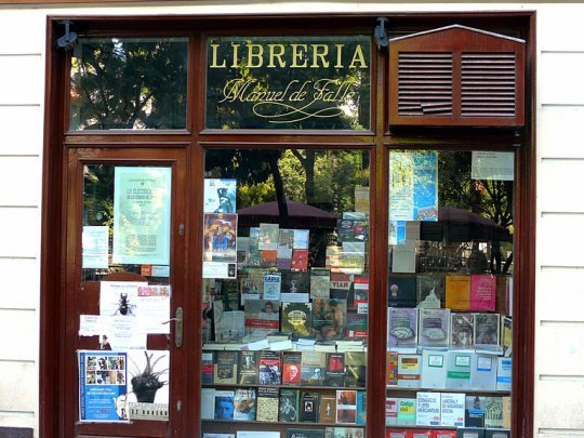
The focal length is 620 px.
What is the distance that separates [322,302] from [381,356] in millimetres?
593

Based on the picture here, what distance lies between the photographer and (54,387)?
459 centimetres

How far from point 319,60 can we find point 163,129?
1.25 metres

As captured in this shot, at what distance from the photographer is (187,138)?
4563 millimetres

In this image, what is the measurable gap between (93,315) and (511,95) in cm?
335

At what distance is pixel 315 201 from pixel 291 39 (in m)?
1.21

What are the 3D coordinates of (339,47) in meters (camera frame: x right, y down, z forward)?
(0.35, -1.26, 4.52)

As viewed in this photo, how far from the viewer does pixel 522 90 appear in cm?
408

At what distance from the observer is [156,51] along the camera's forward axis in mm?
4656

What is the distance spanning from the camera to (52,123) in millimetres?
4572

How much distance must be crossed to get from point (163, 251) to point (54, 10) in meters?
1.91

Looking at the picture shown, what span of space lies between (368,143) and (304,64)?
764 mm

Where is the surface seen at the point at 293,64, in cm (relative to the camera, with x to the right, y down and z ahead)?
(1, -114, 458)

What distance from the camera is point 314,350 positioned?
465 cm

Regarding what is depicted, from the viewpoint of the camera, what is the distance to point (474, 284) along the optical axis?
4.47 m

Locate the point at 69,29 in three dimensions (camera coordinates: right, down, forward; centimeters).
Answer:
(-162, -138, 459)

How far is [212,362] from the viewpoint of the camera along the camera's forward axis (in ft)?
15.2

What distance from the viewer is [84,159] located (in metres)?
4.66
